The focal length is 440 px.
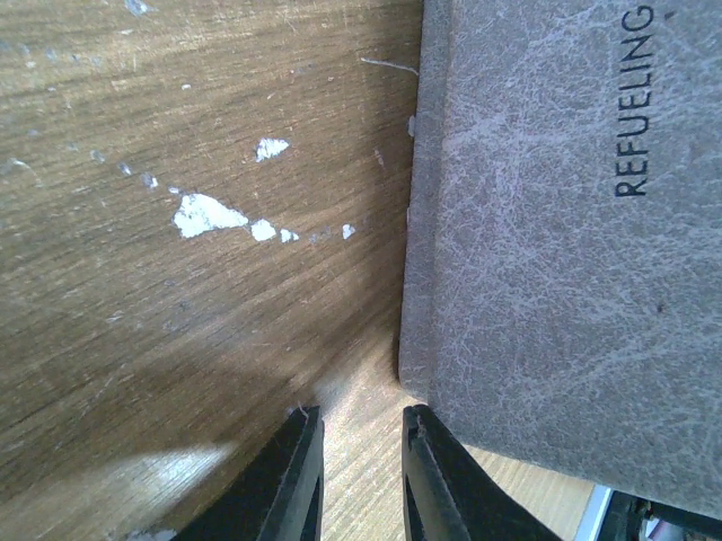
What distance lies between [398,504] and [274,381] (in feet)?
0.21

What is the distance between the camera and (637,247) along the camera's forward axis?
7.7 cm

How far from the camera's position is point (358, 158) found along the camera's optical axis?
0.340 feet

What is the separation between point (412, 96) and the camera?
4.60 inches

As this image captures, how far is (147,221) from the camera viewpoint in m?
0.07

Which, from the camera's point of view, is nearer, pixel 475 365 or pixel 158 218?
pixel 158 218

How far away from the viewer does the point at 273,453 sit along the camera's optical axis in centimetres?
7.1

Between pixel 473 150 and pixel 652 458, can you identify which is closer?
pixel 652 458

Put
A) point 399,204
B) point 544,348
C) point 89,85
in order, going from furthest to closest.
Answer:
point 399,204 > point 544,348 > point 89,85

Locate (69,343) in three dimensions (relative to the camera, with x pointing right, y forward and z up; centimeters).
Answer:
(-4.1, 6.3, -1.0)

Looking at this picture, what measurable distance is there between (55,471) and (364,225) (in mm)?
75

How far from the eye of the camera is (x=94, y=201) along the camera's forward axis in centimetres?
6.4

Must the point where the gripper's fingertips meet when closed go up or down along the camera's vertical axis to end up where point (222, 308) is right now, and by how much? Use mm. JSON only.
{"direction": "up", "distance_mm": 28}

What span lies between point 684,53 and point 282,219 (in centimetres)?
7.6

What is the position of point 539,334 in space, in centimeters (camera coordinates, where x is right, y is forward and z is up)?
(3.6, 8.7, -1.2)

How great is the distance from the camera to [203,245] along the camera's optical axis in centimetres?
7.7

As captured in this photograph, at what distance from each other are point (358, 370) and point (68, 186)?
2.84 inches

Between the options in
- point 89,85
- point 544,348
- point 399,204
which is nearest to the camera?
point 89,85

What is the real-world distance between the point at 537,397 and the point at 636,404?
17mm

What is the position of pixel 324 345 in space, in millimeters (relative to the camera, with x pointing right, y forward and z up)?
(-8, 100, -16)

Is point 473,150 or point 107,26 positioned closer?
point 107,26

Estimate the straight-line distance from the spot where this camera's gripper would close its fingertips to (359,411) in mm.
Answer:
15

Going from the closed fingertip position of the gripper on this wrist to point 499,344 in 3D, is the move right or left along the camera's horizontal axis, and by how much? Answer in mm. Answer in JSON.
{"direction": "right", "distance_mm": 29}

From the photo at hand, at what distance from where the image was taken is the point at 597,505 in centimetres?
29.0

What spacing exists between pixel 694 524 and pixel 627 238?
0.37 m

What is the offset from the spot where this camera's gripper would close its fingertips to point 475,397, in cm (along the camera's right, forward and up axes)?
(2.5, 0.2, 0.7)

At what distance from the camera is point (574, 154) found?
84 mm
